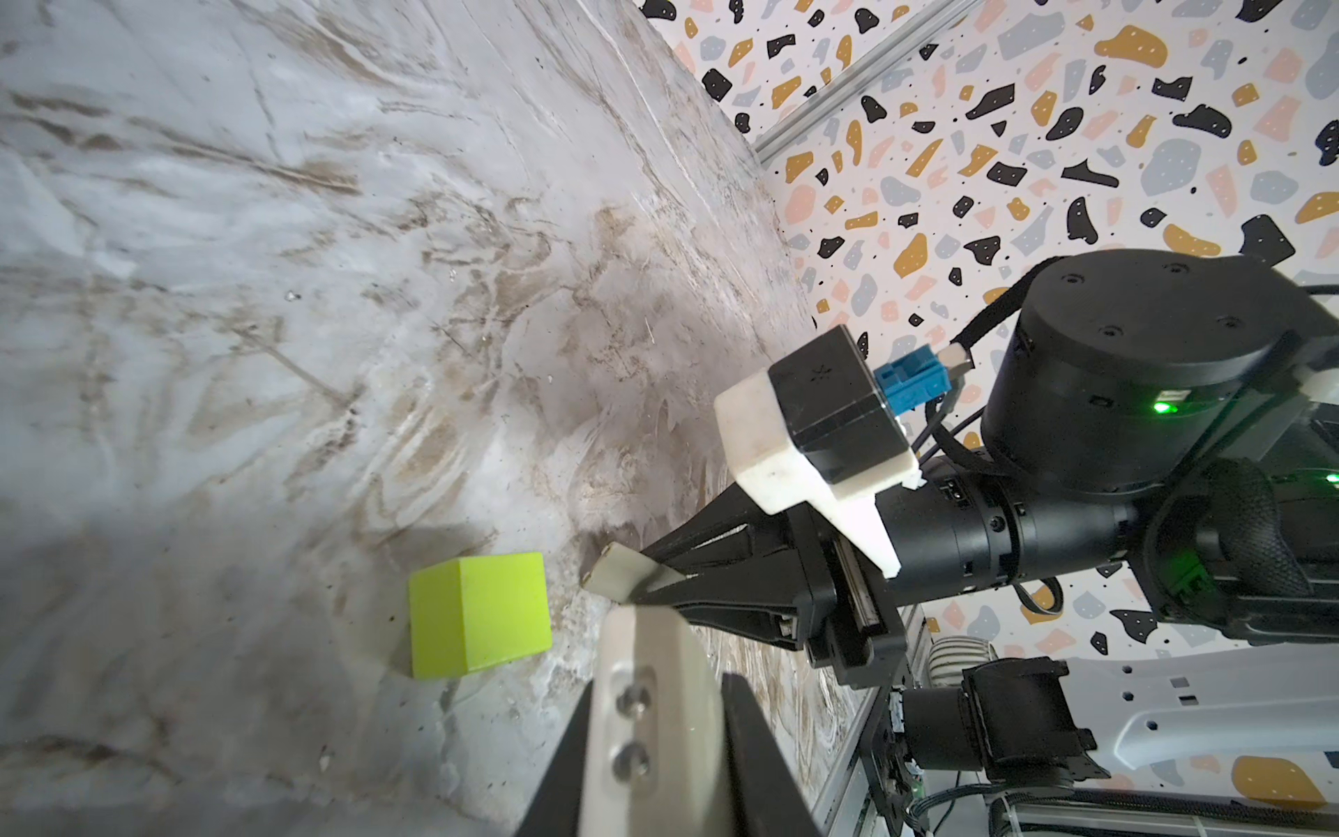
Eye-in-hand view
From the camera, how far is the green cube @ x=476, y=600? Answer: 0.13 meters
